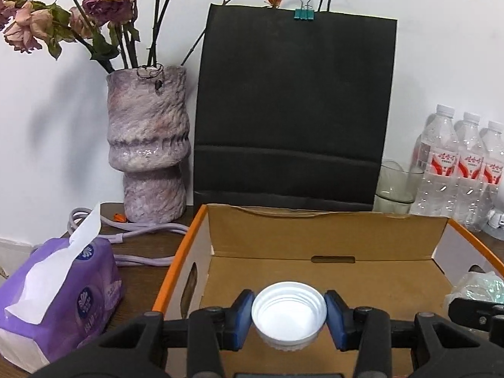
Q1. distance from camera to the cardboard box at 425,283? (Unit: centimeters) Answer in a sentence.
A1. Measured from the camera, the cardboard box at 425,283 is 33 centimeters away.

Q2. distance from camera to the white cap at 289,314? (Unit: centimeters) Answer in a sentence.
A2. Measured from the camera, the white cap at 289,314 is 13 centimeters away.

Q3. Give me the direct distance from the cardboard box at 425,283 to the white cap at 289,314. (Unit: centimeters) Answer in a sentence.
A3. In the real scene, the cardboard box at 425,283 and the white cap at 289,314 are separated by 26 centimeters, point to point.

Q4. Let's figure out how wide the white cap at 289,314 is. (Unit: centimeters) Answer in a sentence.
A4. The width across the white cap at 289,314 works out to 4 centimeters.

